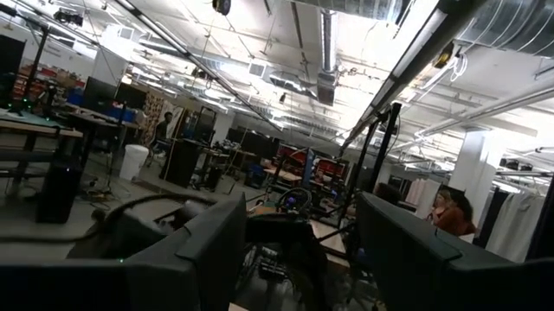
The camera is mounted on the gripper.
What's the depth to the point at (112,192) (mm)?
4309 mm.
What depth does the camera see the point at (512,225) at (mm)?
3072 mm.
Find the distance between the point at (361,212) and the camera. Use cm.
9.8 cm.
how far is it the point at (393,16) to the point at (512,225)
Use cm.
263.9 cm.
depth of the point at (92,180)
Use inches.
176.1 in.
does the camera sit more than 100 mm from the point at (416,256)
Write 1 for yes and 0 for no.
0
